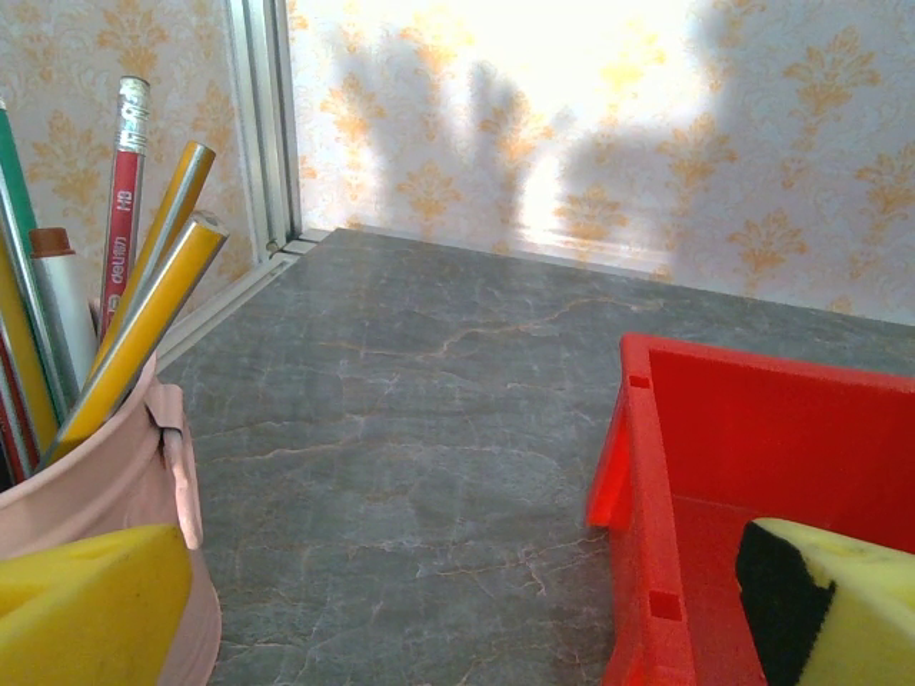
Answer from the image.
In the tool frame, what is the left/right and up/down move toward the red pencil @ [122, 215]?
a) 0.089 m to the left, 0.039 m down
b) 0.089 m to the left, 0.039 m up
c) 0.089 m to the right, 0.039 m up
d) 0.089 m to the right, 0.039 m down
b
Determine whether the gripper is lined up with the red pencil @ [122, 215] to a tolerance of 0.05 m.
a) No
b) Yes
a
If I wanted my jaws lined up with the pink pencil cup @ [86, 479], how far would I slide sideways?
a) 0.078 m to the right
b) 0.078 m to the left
b
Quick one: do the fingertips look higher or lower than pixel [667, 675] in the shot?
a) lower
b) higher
b
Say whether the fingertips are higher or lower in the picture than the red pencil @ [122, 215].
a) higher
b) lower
b
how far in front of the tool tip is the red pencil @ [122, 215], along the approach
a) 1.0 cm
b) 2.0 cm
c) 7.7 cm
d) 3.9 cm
c
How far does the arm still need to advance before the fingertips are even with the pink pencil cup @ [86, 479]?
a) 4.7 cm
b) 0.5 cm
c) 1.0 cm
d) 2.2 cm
d
